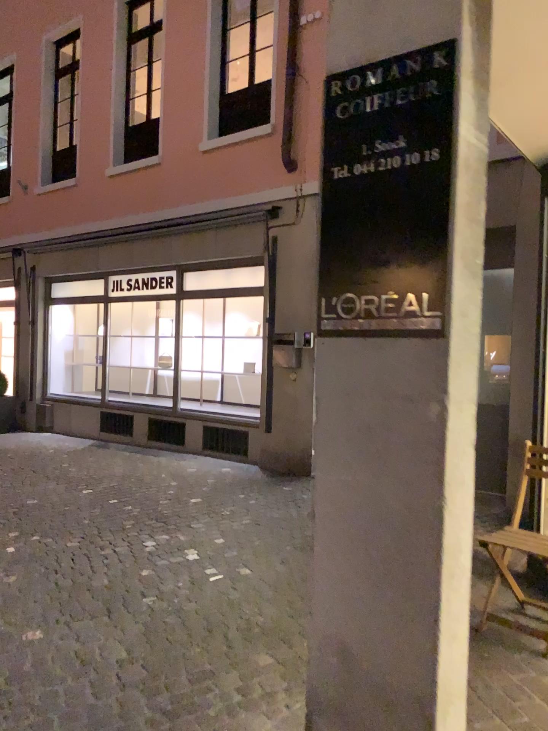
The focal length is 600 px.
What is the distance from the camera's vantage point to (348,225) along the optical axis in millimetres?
1479

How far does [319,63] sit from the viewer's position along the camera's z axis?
1586 millimetres

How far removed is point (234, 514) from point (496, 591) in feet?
7.84

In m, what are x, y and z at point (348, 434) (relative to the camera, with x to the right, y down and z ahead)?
(0.18, 0.19, 1.48)

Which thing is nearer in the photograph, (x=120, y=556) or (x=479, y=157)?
(x=479, y=157)

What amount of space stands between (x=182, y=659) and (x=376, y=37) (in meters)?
2.49

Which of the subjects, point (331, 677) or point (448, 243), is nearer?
point (448, 243)

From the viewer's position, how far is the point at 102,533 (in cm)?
443

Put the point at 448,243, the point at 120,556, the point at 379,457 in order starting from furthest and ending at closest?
the point at 120,556 > the point at 379,457 > the point at 448,243

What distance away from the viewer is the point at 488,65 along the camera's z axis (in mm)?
1873

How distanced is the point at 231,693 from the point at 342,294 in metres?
1.74

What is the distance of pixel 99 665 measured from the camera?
8.49ft

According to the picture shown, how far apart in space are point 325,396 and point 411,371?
0.77 ft

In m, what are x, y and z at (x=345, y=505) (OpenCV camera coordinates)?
(0.18, 0.36, 1.48)

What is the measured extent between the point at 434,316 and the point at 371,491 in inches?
17.3

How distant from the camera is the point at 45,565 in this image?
3.80 m

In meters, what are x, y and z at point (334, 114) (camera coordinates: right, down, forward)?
(0.15, -0.62, 1.53)

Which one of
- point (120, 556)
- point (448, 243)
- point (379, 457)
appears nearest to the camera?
point (448, 243)

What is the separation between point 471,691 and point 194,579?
178 cm

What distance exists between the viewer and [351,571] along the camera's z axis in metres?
1.47

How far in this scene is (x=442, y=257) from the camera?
1.33 metres

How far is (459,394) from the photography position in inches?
52.0

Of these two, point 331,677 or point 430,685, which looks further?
point 331,677
